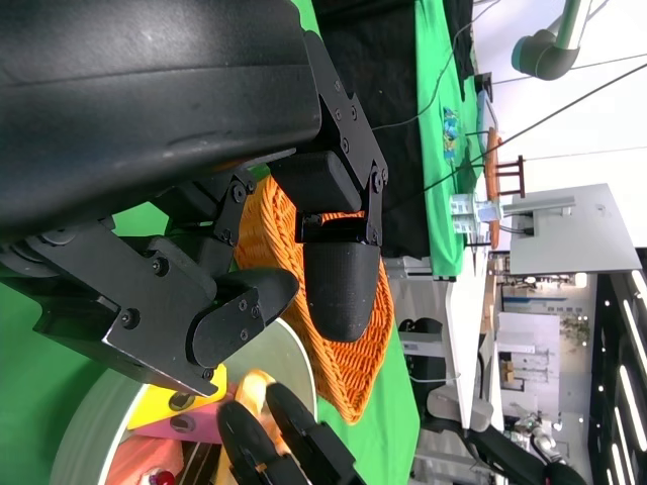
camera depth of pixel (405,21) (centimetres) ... 77
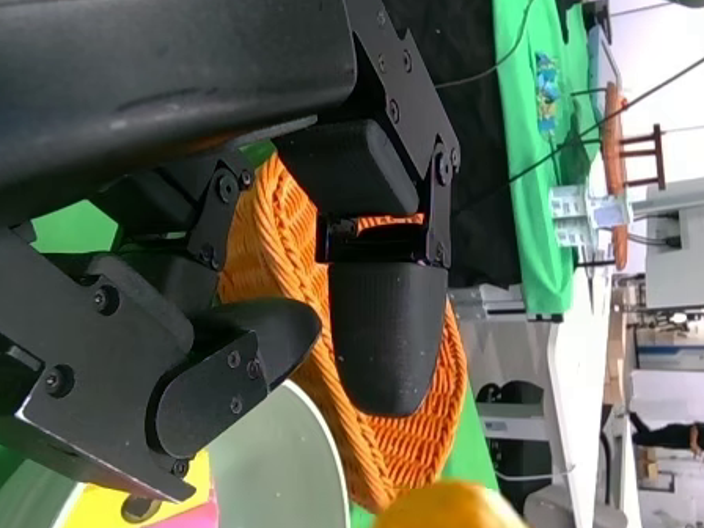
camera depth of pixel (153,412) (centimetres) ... 9
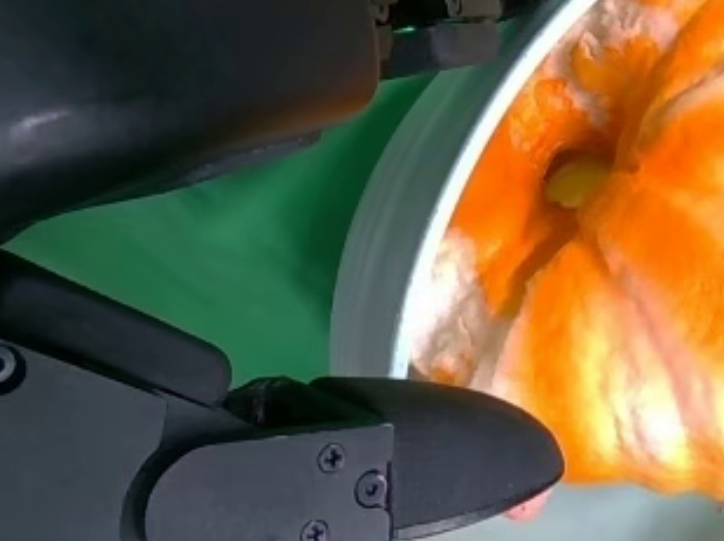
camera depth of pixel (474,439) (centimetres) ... 13
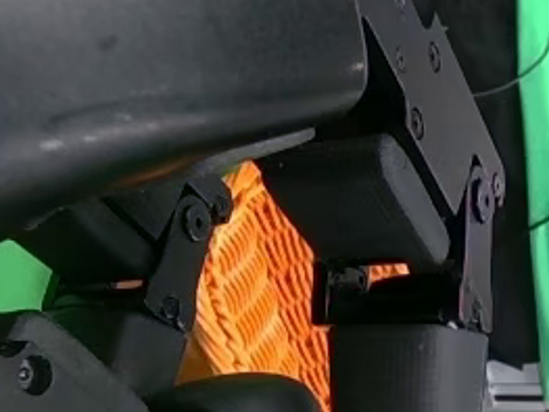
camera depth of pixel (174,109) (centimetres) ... 8
